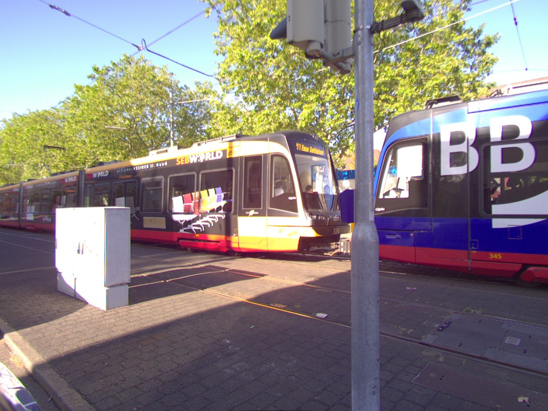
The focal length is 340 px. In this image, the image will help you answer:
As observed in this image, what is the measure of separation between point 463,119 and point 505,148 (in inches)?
32.8

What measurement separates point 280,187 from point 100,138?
82.5 feet

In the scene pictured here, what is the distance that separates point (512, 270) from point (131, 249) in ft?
20.0

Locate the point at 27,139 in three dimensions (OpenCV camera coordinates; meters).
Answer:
(-28.90, -7.47, 39.94)

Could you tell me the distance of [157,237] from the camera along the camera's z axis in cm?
1170

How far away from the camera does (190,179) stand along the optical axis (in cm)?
1404

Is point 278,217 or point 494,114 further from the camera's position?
point 278,217

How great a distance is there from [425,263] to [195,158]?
274 inches

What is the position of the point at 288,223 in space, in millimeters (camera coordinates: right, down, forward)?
(343, 430, 8225)

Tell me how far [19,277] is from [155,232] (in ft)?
15.6

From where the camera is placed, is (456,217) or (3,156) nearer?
(456,217)

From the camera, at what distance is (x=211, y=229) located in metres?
9.85

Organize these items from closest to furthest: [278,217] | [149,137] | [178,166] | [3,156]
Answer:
[278,217] < [178,166] < [149,137] < [3,156]

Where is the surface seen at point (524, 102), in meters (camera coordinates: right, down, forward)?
(4.11, -1.65, 5.63)

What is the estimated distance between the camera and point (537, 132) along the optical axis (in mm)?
5493

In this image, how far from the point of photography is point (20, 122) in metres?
48.2

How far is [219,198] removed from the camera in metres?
9.63

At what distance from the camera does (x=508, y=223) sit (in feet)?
18.6

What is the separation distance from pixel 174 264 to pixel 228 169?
3.77 metres

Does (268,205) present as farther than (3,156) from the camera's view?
No

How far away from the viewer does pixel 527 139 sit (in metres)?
5.59

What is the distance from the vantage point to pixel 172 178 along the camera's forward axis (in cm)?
1125

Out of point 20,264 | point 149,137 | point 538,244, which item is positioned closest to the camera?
point 538,244
